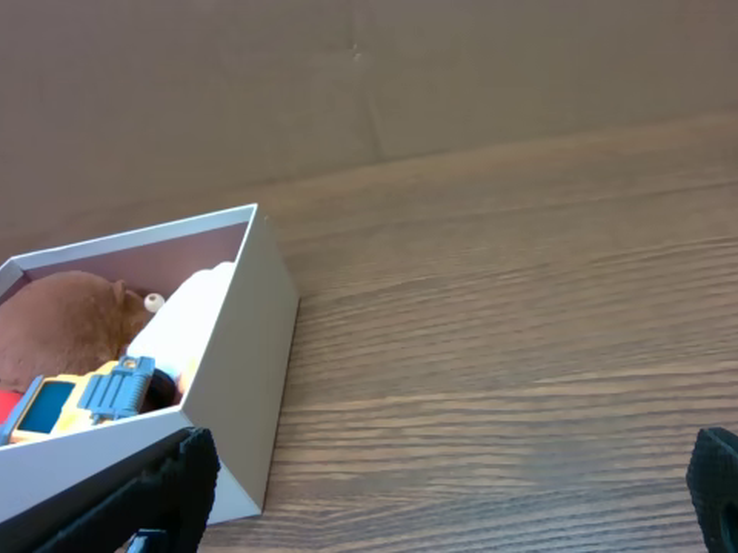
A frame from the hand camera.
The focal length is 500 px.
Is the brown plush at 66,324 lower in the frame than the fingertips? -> no
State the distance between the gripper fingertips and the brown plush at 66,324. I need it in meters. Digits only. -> 0.329
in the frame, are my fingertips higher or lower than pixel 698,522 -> higher
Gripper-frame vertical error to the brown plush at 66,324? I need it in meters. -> 0.090 down
